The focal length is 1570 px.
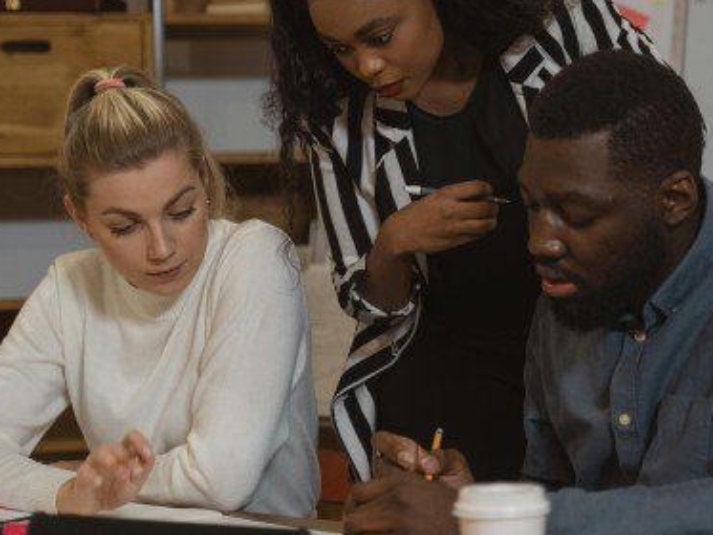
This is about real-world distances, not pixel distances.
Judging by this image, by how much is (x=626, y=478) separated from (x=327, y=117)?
803mm

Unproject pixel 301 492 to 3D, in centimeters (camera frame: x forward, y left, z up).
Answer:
(207, 7, -30)

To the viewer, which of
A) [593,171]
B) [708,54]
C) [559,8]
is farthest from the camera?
[708,54]

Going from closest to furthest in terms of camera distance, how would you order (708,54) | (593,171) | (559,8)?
(593,171) < (559,8) < (708,54)

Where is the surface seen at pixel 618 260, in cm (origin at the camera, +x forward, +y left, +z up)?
(145, -24, 1)

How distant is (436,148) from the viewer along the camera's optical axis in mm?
2082

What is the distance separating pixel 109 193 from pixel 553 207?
2.55 ft

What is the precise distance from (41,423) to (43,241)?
2.04 m

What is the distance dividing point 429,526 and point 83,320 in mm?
1053

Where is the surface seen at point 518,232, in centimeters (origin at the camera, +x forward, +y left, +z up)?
(205, -21, 5)

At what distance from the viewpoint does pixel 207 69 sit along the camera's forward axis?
414 cm

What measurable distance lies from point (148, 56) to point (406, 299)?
1832 millimetres

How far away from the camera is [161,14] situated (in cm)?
376

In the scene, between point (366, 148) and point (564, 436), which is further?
point (366, 148)

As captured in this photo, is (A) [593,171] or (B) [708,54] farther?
(B) [708,54]

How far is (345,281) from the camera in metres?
2.15

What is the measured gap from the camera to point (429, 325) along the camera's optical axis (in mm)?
2157

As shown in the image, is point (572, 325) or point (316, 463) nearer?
point (572, 325)

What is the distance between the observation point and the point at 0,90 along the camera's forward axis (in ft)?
12.4

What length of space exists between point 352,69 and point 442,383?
45cm

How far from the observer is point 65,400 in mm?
2245

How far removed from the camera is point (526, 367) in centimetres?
175

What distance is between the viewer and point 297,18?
2089mm
